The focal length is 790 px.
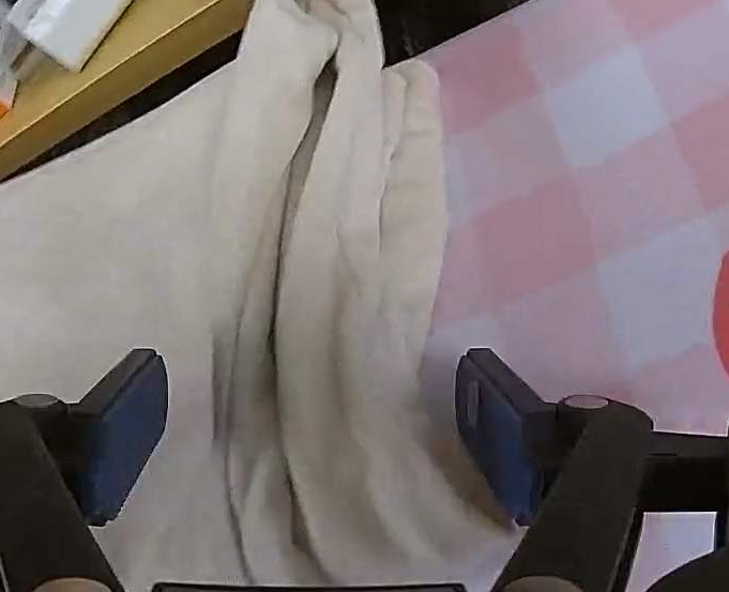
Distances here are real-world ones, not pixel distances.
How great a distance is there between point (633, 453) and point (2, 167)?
279mm

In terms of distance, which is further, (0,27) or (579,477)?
(0,27)

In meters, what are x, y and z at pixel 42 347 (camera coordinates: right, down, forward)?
(-0.083, 0.015, 0.197)

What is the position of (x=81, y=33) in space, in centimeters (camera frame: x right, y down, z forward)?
(-9.7, -8.9, 25.3)

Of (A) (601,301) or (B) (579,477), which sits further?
(A) (601,301)

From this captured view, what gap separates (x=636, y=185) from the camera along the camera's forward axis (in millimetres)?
167

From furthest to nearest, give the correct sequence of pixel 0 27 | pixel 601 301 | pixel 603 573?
pixel 0 27 → pixel 601 301 → pixel 603 573

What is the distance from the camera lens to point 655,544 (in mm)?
127

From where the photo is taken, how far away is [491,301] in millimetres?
178

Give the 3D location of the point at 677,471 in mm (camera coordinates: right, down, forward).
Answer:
(34, 20, 83)

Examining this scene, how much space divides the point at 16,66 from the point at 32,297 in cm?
14.3

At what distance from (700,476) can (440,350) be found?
100 mm

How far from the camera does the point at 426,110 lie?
0.691 ft

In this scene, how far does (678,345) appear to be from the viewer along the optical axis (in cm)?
14.8

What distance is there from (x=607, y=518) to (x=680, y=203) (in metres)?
0.10

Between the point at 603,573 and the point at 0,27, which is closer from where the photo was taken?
the point at 603,573

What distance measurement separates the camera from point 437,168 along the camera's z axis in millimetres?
201

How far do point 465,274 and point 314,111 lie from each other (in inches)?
2.05

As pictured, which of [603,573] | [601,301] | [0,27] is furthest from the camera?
[0,27]

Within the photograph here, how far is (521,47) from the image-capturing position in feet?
0.66

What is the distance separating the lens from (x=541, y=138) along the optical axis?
7.35 inches

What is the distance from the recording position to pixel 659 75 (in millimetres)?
173
